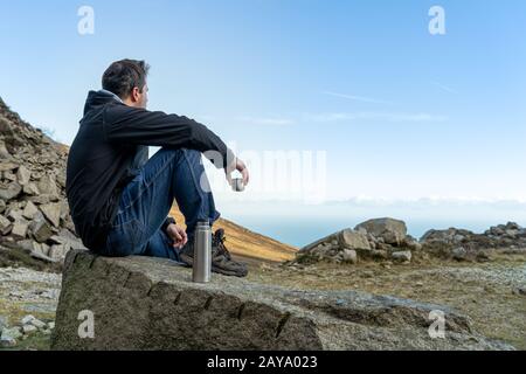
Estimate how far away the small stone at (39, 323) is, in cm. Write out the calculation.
Opposite edges: (32, 320), (45, 327)
Actual span ≈ 15.4 cm
Span in the image = √((45 - 32)² + (327 - 320)²) = 15 px
Focal length ≈ 560 px
Distance from the camera = focal length × actual span / span in the image = 560 × 15.4 / 15 = 574.9 cm
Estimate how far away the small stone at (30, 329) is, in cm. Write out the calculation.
Opposite edges: (22, 329), (37, 329)
Actual span ≈ 15.0 cm
Span in the image = 37 - 22 = 15 px
Distance from the camera = focal length × actual span / span in the image = 560 × 15.0 / 15 = 560.0 cm
